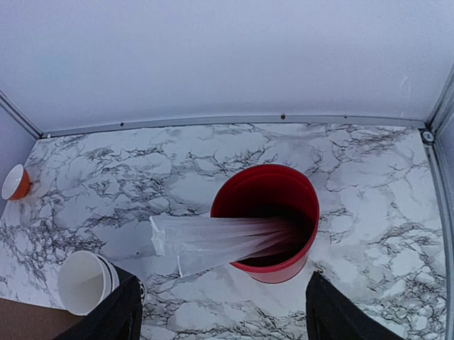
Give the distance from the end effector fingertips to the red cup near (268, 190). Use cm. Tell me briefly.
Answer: My estimate: 19.6 cm.
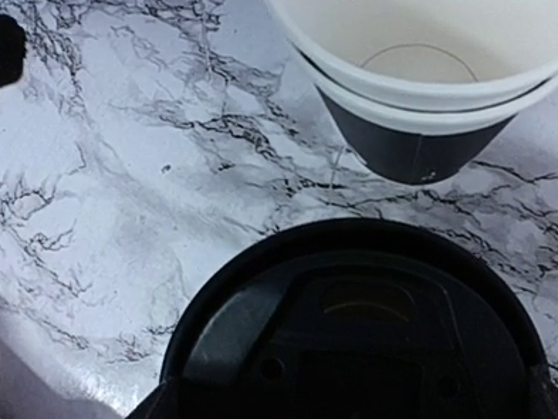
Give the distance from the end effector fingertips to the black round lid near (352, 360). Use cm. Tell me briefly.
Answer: My estimate: 1.6 cm.
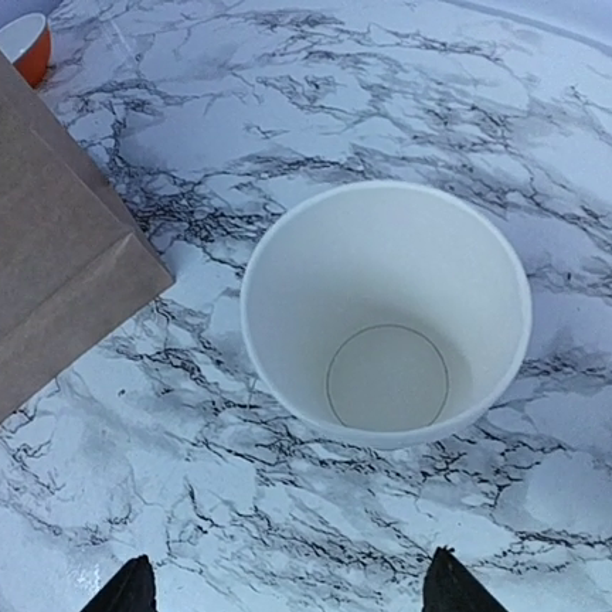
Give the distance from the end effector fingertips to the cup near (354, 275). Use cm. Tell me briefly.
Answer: My estimate: 12.8 cm.
